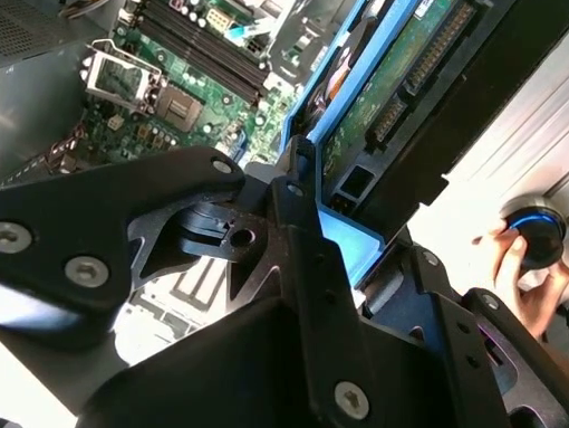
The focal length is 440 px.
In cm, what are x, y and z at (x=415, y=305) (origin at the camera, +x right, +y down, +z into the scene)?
(3.3, 2.3, 10.8)

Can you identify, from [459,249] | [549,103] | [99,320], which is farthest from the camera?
[459,249]

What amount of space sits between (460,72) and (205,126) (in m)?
0.382

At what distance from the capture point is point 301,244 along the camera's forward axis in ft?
0.307

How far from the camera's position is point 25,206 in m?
0.075

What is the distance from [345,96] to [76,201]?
0.092 metres

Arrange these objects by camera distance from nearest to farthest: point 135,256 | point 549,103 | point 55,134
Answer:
point 135,256, point 549,103, point 55,134

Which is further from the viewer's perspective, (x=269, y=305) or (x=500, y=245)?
(x=500, y=245)

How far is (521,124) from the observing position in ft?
1.375

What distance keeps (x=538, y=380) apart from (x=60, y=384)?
0.311ft

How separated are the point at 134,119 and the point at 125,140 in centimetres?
2.8

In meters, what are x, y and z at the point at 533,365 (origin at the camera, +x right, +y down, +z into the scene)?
(0.058, 0.035, 0.099)

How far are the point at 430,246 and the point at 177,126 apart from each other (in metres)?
0.313

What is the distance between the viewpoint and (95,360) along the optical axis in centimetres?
6.9

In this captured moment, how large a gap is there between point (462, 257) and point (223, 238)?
45.4 centimetres

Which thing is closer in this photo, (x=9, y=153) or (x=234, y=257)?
(x=234, y=257)

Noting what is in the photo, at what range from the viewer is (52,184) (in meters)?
0.082

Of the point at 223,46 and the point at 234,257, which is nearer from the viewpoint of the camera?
the point at 234,257

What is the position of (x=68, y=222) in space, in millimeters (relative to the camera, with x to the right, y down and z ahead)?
(-36, 2, 76)

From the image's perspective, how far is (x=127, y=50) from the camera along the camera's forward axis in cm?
43.8

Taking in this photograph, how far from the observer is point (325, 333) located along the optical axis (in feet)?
0.245

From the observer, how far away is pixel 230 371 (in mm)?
69

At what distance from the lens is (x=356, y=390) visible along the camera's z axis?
67 millimetres
